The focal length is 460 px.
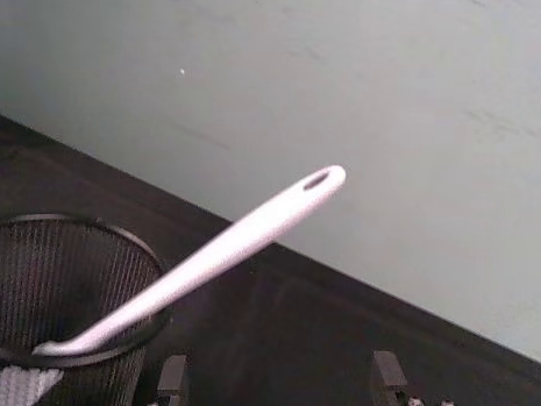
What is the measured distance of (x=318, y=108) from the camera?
706 mm

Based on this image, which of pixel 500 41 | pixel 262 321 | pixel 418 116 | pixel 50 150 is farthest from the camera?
pixel 418 116

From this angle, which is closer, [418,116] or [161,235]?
[161,235]

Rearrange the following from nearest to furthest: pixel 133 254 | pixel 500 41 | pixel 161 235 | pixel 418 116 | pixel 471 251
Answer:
pixel 133 254, pixel 161 235, pixel 500 41, pixel 418 116, pixel 471 251

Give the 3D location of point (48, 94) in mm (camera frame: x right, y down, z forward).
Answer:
(-411, -200, 823)

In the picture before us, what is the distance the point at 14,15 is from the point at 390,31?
643 millimetres

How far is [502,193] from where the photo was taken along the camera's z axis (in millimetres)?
687

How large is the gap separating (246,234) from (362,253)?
0.639 metres

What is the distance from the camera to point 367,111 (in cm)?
68.9

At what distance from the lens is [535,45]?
0.603 m

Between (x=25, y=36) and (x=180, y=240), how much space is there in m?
0.629

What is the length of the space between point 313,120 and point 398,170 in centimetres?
15.1

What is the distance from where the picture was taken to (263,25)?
2.229 feet

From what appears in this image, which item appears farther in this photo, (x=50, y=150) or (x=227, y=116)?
(x=227, y=116)

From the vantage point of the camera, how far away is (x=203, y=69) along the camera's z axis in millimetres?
729

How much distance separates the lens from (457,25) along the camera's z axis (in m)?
0.616

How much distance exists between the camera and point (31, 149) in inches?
17.27

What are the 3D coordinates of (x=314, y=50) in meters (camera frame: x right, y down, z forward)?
(0.064, -0.224, 0.675)

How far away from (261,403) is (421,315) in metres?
0.191

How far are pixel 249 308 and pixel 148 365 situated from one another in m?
0.095

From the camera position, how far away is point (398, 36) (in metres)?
0.640

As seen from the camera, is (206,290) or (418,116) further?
(418,116)

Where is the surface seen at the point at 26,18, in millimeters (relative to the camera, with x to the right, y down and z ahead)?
(-430, -326, 778)
